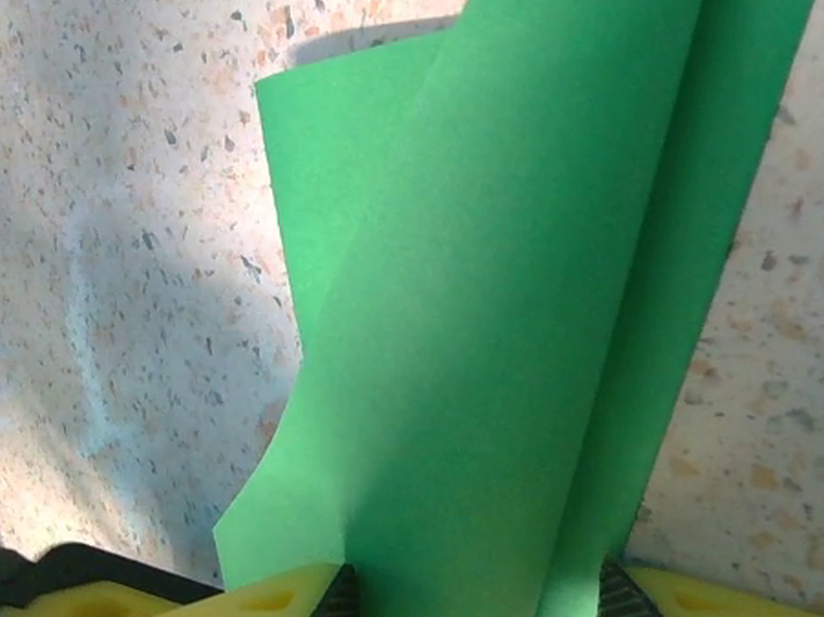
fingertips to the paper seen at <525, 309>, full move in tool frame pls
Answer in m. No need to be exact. right 0.00 meters, up 0.04 meters, forward 0.00 meters
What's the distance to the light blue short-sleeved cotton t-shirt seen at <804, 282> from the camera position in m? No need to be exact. I can't tell, because I don't see any light blue short-sleeved cotton t-shirt.
